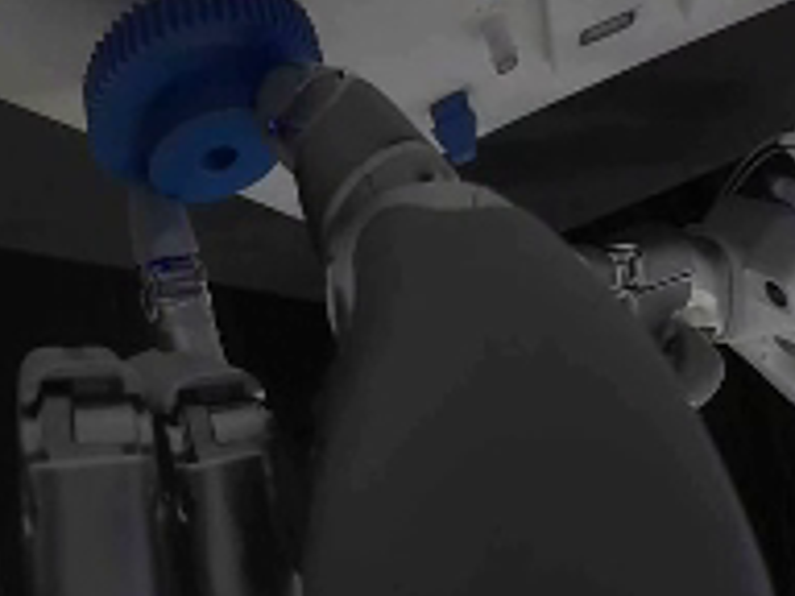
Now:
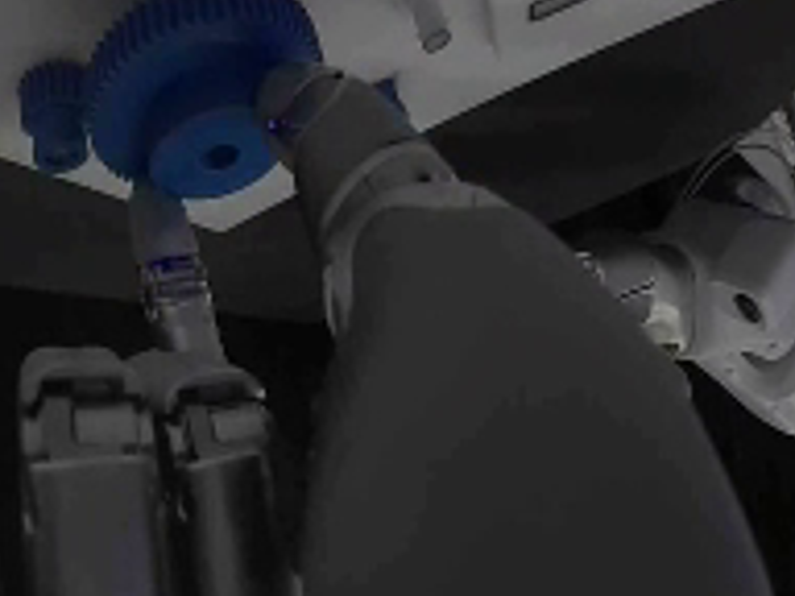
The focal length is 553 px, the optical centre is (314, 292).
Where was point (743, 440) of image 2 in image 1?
[780, 424]
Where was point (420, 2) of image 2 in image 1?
[493, 32]
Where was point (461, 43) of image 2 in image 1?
[525, 64]
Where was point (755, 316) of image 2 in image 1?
[783, 303]
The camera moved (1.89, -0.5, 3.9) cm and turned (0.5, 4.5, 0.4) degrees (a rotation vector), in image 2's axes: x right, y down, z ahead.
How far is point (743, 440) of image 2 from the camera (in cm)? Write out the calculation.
Same point in image 1: (780, 424)
Lens distortion: too large to triangulate
Estimated depth ≈ 100.5 cm
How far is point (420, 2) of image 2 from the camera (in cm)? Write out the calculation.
Same point in image 1: (493, 32)
Lens distortion: too large to triangulate
Estimated depth ≈ 16.5 cm
